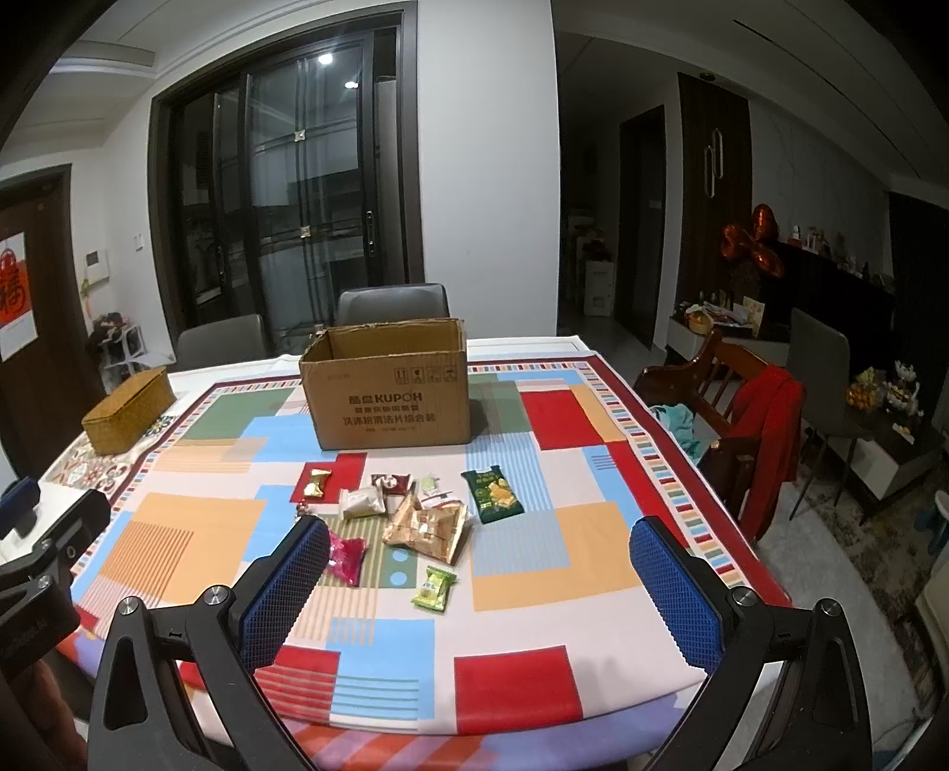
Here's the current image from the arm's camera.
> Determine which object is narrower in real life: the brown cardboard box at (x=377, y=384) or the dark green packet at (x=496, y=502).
The dark green packet.
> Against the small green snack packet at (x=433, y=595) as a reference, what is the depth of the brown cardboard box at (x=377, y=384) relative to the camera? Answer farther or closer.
Farther.
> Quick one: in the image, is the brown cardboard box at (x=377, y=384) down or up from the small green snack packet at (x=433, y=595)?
Up.
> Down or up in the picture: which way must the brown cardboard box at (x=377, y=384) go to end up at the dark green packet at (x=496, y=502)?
Down.
